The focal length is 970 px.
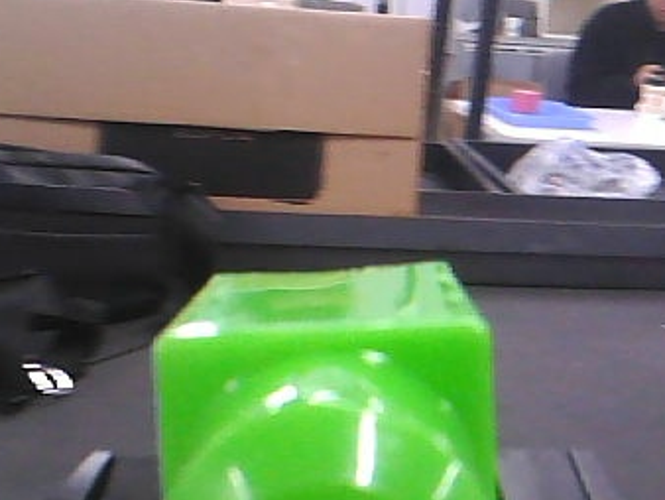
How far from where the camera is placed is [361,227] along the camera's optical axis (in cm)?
100.9

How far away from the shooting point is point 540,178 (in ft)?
5.89

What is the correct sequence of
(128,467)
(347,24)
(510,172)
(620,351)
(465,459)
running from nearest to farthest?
1. (465,459)
2. (128,467)
3. (620,351)
4. (347,24)
5. (510,172)

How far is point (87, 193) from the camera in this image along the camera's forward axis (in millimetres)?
845

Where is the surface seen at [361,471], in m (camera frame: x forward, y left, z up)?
(0.079, -0.002, -0.018)

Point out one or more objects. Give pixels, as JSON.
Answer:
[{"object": "person", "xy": [662, 28]}]

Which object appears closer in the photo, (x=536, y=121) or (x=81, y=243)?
(x=81, y=243)

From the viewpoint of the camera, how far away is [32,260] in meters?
0.83

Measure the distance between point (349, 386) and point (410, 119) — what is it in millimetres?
945

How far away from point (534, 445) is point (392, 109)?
16.42 inches

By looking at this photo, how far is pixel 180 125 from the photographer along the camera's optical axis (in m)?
0.98

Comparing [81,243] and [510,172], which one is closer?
[81,243]

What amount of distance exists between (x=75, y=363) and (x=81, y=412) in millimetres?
58

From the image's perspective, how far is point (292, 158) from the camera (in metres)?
1.00

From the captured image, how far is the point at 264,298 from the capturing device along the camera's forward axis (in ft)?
0.34

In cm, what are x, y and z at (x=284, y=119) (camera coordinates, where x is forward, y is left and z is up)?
(98.9, 4.9, 13.4)

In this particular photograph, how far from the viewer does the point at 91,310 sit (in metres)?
0.78
